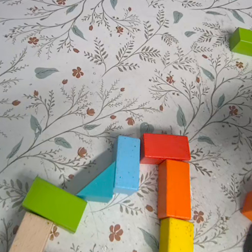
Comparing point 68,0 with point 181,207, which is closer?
point 181,207

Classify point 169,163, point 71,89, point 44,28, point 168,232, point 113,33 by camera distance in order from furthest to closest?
point 113,33
point 44,28
point 71,89
point 169,163
point 168,232

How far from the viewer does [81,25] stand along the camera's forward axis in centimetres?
40.0

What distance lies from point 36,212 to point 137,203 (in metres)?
0.116

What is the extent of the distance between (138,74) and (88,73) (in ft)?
0.251

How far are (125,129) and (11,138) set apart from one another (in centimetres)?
14.3

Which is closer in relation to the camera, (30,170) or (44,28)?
(30,170)

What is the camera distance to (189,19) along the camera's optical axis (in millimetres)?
462

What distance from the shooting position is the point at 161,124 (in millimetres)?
371

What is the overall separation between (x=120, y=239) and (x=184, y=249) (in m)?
0.068

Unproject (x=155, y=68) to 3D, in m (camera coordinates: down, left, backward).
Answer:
(-0.084, -0.045, -0.403)

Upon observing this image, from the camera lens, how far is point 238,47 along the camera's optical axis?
44.4 centimetres

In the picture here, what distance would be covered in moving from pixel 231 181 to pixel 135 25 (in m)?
0.262

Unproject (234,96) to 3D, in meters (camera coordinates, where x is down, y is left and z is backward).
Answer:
(-0.046, -0.171, -0.420)

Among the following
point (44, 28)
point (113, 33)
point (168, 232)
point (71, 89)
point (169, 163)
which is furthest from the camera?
point (113, 33)

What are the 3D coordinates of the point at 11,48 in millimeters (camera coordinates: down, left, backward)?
(-103, 163, -356)

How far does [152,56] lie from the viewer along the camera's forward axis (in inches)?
16.16

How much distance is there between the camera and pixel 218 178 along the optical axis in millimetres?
363

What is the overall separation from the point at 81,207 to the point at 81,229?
34 millimetres

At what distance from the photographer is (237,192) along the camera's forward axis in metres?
0.363

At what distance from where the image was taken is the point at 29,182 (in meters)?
0.304

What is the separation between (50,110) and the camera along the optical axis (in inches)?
13.36

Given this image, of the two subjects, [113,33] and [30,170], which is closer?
[30,170]
